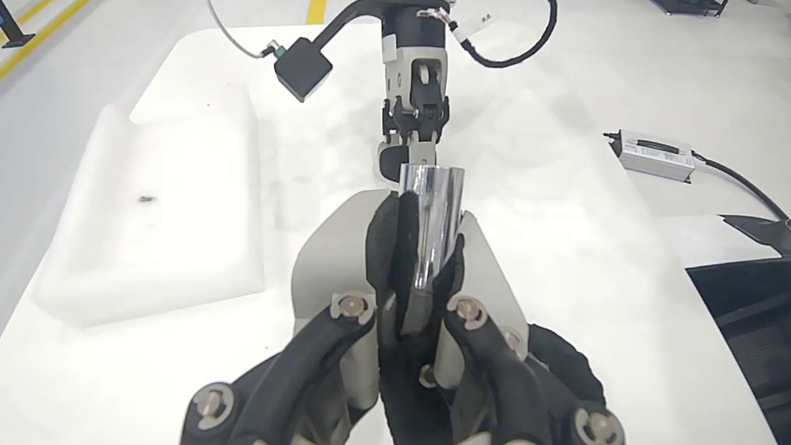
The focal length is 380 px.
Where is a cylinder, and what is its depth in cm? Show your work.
Position in the image: (437, 187)
Opposite edges: (417, 331), (433, 165)
Span in pixels = √((433 − 417)² + (331 − 165)²) = 167 px
Physical span ≈ 4.8 cm
Depth = focal length × physical span / span in pixels = 380 × 4.8 / 167 = 10.9 cm
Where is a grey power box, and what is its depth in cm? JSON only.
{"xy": [639, 152], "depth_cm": 128.5}
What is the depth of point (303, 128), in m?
0.460
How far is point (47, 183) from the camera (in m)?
1.299
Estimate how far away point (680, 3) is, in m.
2.210
